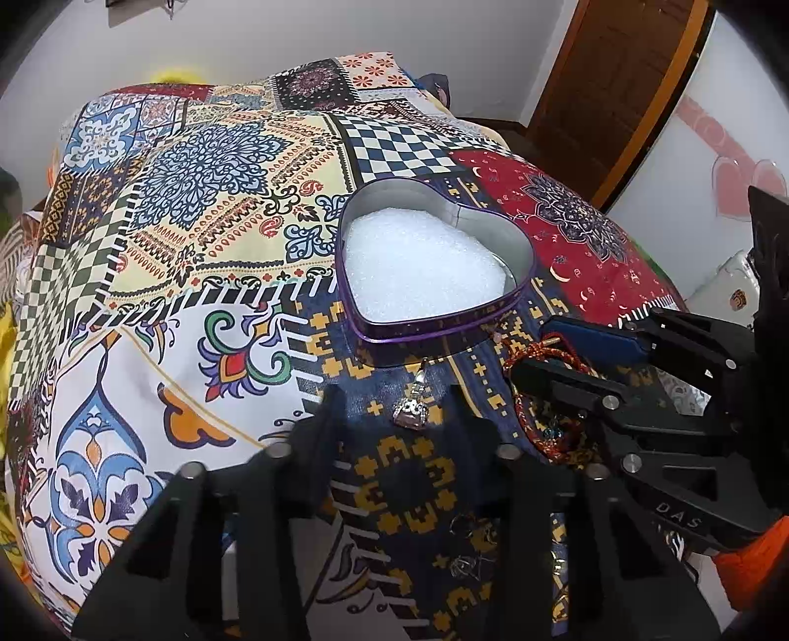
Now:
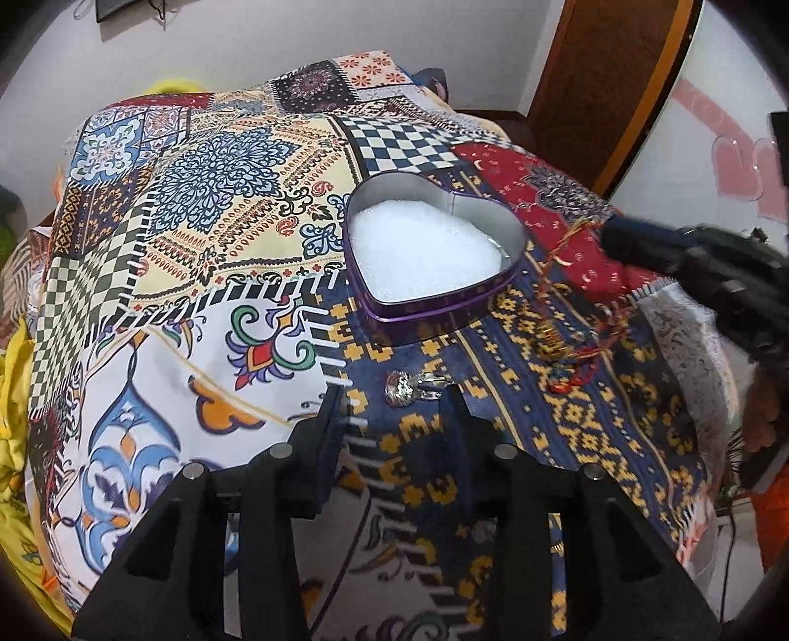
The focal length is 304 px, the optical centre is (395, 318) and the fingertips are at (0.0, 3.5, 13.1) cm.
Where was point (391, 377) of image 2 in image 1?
[371, 396]
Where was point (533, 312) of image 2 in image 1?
[526, 333]
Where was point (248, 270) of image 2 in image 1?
[226, 273]
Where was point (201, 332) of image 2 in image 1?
[174, 337]
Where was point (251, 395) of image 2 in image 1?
[221, 409]
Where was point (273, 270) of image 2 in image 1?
[252, 274]
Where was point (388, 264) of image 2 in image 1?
[382, 278]
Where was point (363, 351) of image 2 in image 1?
[342, 366]
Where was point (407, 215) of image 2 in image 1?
[408, 225]
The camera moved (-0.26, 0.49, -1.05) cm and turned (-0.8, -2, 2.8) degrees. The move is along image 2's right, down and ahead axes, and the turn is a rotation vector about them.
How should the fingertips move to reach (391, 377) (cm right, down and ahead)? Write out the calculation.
Same point in image 1: (371, 396)
Lens distortion: too large to triangulate
Estimated depth ≈ 13.8 cm
Right of the camera = (x - centre x) × depth / focal length = (391 - 395) × 13.8 / 304 = -0.2 cm
Down from the camera = (y - centre y) × depth / focal length = (377 - 318) × 13.8 / 304 = 2.7 cm
Offset = (right, down, depth) - fingertips = (-0.2, 2.7, 13.8) - (0.0, 3.5, 13.1) = (-0.2, -0.8, 0.7) cm
Would closing now pinch that exact spot? maybe
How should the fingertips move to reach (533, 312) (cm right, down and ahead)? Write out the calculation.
Same point in image 1: (526, 333)
Lens distortion: small
Corrected for the turn = (526, 333) rotated by (0.8, 2, -2.8) degrees = (539, 322)
Disparity in y = 322 - 312 = 10 px
Pixels from centre = 322 - 318 = 4 px
Depth = (focal length × move down - pixels from centre × move ahead) / disparity = (304 × 0.49 - 4 × (-1.05)) / 10 = (148.96 - (-4.2)) / 10 = 153.16 / 10 = 15.3 cm
Right of the camera ≈ 7.5 cm
Down from the camera ≈ -0.3 cm
Offset = (right, down, depth) - fingertips = (7.5, -0.3, 15.3) - (0.0, 3.5, 13.1) = (7.5, -3.8, 2.2) cm
Would closing now pinch that exact spot? no
